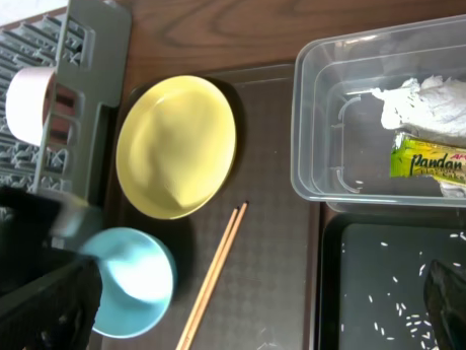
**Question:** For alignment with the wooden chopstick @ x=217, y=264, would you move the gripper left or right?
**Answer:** left

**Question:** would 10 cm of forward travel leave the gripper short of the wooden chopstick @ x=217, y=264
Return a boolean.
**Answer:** true

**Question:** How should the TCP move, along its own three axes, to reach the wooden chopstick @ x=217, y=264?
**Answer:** left: 4.9 cm / down: 18.8 cm / forward: 22.5 cm

